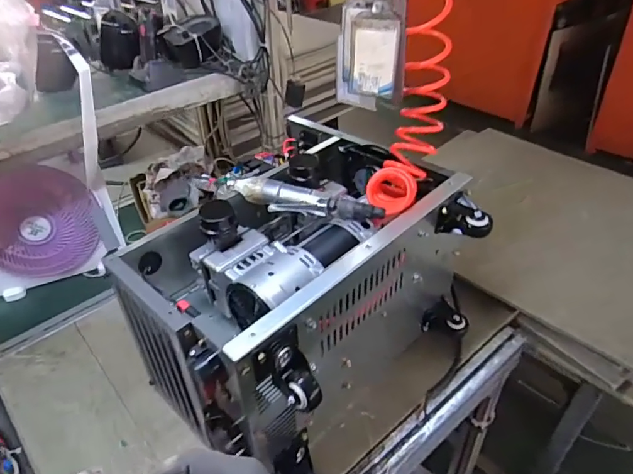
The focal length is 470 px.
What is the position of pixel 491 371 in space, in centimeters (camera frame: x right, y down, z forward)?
(32.6, 25.2, 91.1)

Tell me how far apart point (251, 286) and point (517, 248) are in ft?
3.57

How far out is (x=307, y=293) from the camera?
600 millimetres

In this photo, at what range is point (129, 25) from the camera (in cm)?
102.8

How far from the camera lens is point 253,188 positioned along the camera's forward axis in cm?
76.8

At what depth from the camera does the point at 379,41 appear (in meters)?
0.70

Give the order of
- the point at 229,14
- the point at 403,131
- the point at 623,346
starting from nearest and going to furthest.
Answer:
1. the point at 403,131
2. the point at 229,14
3. the point at 623,346

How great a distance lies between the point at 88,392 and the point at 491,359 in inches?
30.07

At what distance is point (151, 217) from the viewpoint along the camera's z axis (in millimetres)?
1212

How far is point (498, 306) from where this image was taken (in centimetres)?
101.6

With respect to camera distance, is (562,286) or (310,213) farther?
(562,286)

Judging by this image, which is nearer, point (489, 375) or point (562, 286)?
point (489, 375)

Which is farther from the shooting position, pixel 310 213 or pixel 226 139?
pixel 226 139

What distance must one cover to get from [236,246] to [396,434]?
403 millimetres

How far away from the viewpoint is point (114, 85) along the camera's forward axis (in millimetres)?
1016

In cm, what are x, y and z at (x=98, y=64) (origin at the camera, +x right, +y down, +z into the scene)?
(-49.6, -39.3, 102.5)

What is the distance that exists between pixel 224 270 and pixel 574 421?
101.9 cm

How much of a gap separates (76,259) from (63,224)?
0.340 feet

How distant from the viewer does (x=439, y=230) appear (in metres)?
0.80

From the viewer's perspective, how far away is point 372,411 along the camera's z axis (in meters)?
0.81

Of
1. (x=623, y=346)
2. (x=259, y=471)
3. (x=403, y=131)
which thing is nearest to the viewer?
(x=259, y=471)

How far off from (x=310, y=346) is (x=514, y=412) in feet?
5.11

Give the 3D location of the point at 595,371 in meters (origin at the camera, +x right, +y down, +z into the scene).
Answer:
(0.519, 0.251, 0.921)
